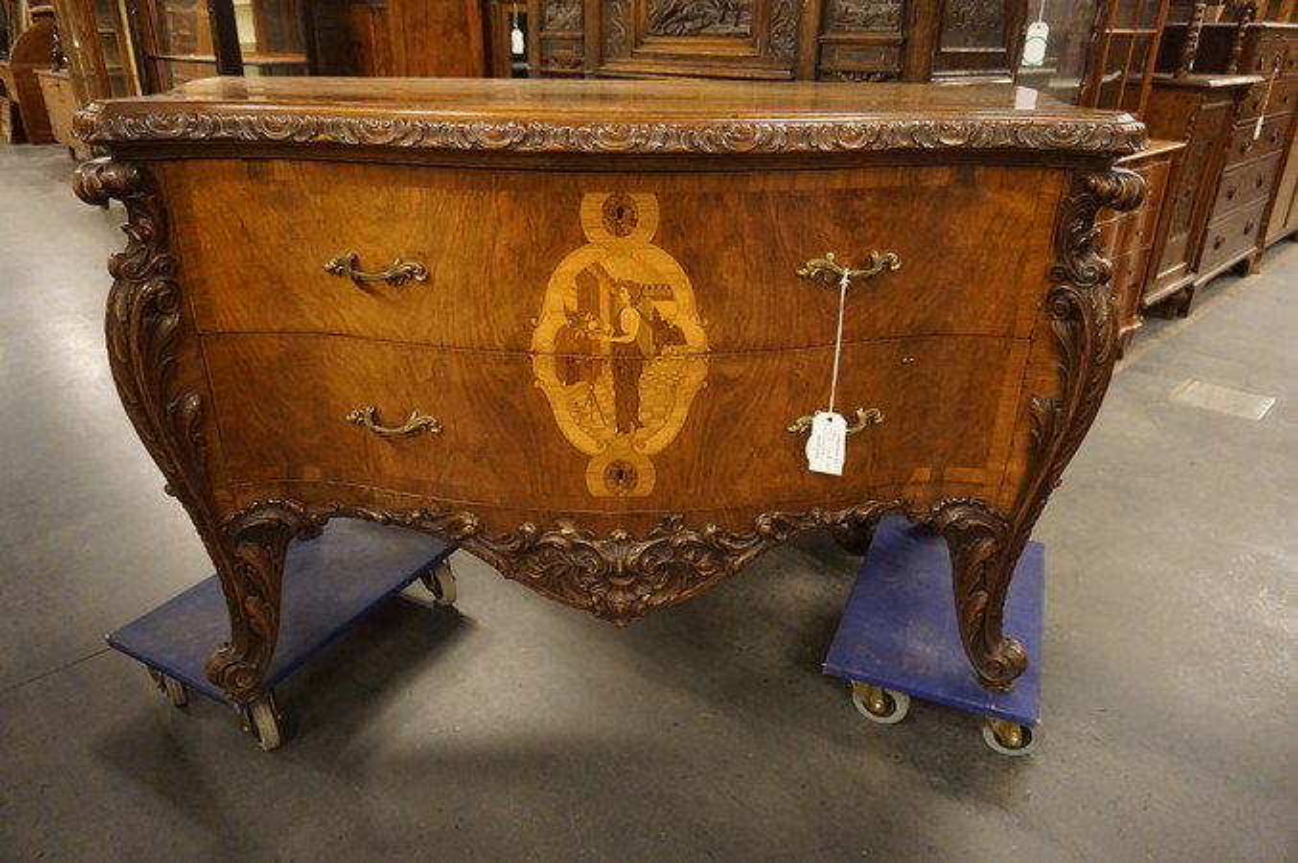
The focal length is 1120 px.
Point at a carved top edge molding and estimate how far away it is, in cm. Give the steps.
Position in the image: (614, 137)
Edge pixels: (77, 129), (1143, 137)
Size in the image = sqrt((1143 - 77)^2 + (137 - 129)^2) = 1066 px
True size ≈ 138.0 cm
Distance = focal length * true size / size in the image = 1120 * 138.0 / 1066 = 145.0 cm
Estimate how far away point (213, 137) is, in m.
1.47
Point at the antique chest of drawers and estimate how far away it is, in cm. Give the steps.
Position in the image: (606, 325)
Edge pixels: (108, 325), (1112, 325)
Size in the image = 1112 - 108 = 1004 px
True size ≈ 143.1 cm
Distance = focal length * true size / size in the image = 1120 * 143.1 / 1004 = 159.6 cm
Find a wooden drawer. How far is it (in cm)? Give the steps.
Position in the image: (572, 238)
Edge pixels: (181, 246), (1047, 246)
Size in the image = 1047 - 181 = 866 px
True size ≈ 119.8 cm
Distance = focal length * true size / size in the image = 1120 * 119.8 / 866 = 154.9 cm
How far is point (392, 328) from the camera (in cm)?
159.2
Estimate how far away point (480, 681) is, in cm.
216.4
